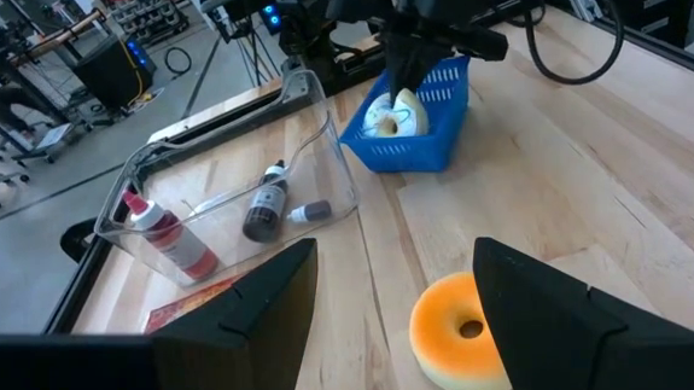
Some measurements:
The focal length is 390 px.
Tell me the sideways distance I'd have to cover to line up with the donut at pixel (x=450, y=337). In inches, please. Return JSON. Use signs: + is right.

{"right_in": 1.8}

Robot, how far forward along the approach axis is the donut at pixel (x=450, y=337) from your fingertips (inches)? Return JSON.

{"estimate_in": 4.2}

Which way is the blue basket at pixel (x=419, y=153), left or right of the gripper jaws? Return JSON.

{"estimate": "right"}

